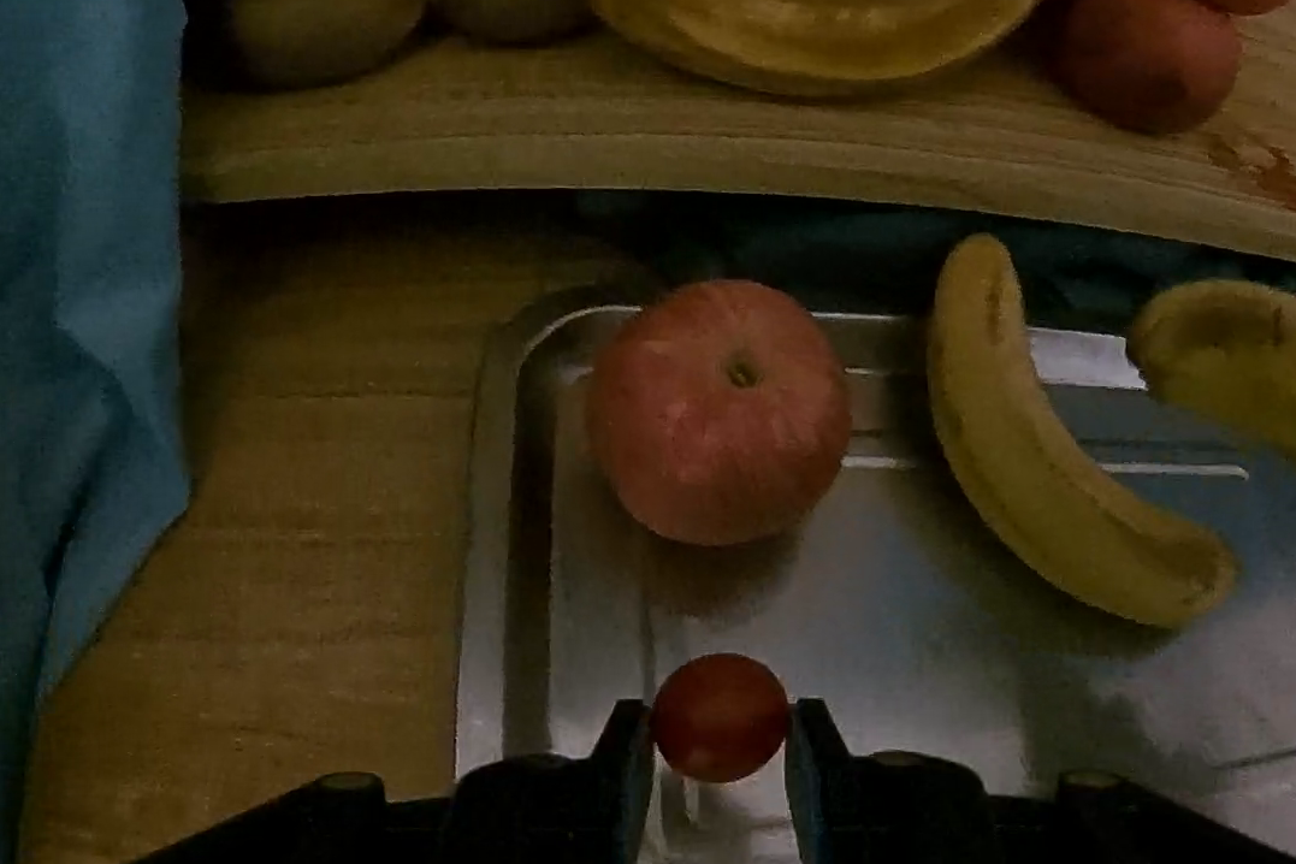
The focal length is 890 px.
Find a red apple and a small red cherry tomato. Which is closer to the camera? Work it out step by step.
Red apple: pixel (717, 427), depth ≈ 19.3 cm
Small red cherry tomato: pixel (720, 716), depth ≈ 15.1 cm
Comparison: 15.1 < 19.3
Closer to the camera: small red cherry tomato
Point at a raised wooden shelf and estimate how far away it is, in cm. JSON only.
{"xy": [832, 138], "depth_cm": 24.2}
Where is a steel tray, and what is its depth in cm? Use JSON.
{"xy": [1229, 710], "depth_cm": 22.9}
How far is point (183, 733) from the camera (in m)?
0.196
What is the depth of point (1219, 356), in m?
0.170
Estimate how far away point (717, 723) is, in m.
0.151
